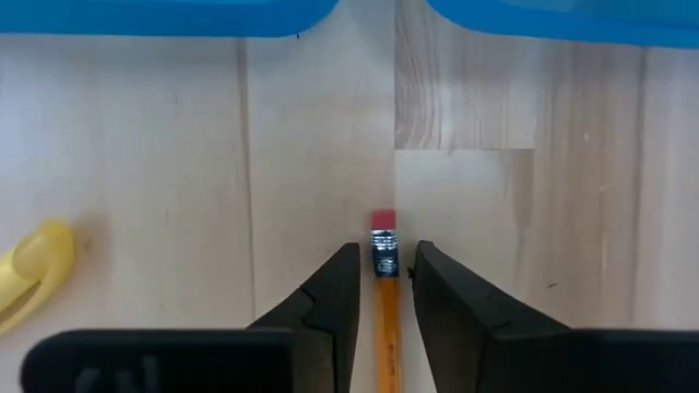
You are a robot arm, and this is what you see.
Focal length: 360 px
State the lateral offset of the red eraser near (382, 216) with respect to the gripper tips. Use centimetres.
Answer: Left by 0.2 cm.
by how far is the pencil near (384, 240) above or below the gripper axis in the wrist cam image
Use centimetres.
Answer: Up by 0.7 cm.
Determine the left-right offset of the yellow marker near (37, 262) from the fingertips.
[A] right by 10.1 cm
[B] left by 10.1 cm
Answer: [B]
